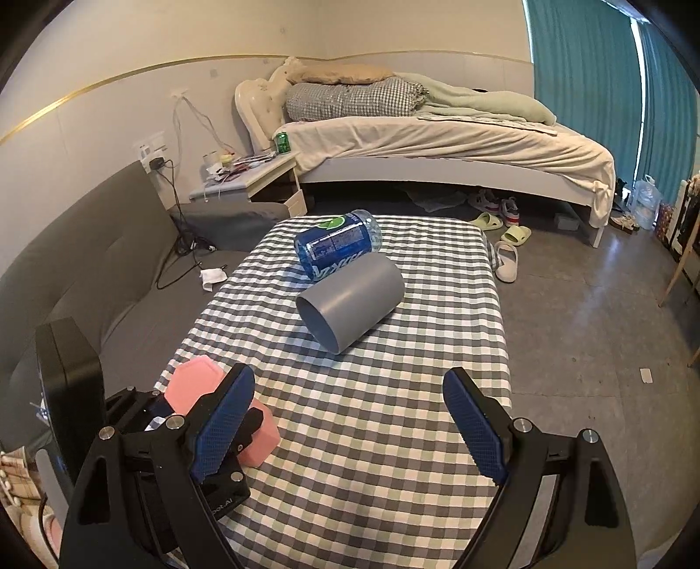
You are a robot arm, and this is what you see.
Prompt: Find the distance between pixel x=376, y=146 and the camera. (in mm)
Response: Looking through the camera, pixel x=376, y=146 is about 1265 mm away.

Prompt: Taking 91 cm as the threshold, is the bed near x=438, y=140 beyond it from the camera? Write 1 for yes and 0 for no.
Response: 1

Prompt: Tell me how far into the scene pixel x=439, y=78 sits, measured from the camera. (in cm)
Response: From the lens, pixel x=439, y=78 is about 192.8 cm away.

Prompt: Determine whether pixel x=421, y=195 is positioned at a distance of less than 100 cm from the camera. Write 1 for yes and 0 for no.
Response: 0

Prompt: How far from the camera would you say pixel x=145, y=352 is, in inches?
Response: The depth of pixel x=145, y=352 is 22.9 in.

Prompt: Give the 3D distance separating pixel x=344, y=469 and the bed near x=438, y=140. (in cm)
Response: distance from pixel x=344, y=469 to the bed near x=438, y=140 is roughly 138.2 cm

